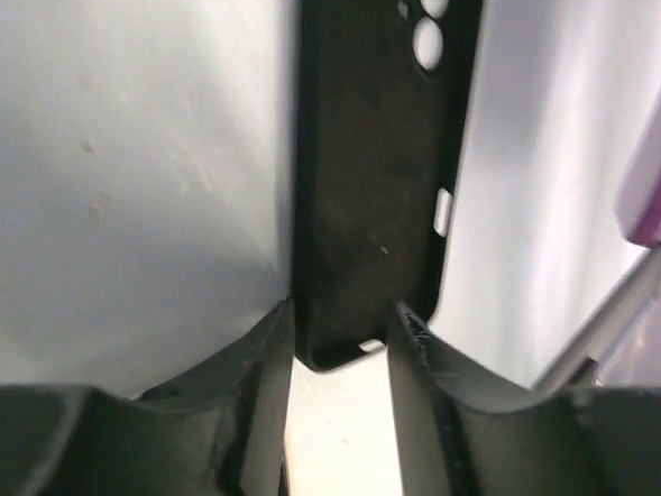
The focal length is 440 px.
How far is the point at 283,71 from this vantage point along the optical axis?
12.7 cm

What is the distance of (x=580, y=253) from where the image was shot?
33.4 centimetres

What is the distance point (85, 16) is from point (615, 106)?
0.314 meters

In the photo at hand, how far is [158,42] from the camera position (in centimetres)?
10.4

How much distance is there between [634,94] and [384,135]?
0.254m

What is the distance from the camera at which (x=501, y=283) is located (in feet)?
0.852

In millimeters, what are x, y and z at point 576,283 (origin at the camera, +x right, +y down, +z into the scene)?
(201, 29, 349)

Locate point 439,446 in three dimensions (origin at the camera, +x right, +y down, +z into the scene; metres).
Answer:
(0.016, 0.030, 0.064)

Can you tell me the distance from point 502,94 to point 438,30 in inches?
2.26

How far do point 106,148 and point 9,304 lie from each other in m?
0.042

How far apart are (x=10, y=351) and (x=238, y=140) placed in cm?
7.6

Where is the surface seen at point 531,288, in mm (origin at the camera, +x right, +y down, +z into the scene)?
(136, 28, 292)

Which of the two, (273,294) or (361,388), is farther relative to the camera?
(361,388)

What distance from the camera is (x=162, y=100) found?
0.109 meters

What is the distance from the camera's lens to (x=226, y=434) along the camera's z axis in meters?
0.064

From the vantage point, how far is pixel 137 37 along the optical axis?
3.98 inches

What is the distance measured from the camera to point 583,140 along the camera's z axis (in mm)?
272

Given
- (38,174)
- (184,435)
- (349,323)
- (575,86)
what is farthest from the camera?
(575,86)

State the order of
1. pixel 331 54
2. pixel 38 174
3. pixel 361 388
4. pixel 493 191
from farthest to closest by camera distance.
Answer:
pixel 493 191
pixel 361 388
pixel 331 54
pixel 38 174

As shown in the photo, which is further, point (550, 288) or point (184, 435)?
point (550, 288)

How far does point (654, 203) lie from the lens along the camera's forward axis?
0.467 ft

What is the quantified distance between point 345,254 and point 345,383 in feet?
0.210

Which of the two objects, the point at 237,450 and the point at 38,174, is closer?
the point at 237,450
